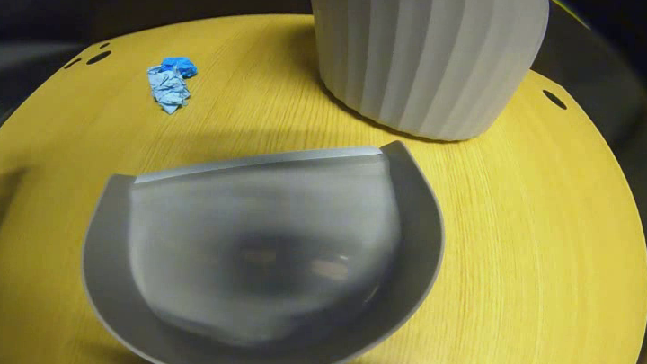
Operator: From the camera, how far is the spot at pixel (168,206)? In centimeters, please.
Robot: 16.6
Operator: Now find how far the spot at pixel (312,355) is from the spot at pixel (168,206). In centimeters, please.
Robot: 13.5
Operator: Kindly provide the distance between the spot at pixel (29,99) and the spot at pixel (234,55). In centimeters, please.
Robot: 43.9
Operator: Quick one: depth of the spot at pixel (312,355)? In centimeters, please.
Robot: 10.9
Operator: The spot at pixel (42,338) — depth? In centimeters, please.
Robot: 10.0
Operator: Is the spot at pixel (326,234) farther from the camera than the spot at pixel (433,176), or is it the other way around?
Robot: spot at pixel (433,176)
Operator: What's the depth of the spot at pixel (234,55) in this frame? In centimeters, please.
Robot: 31.6
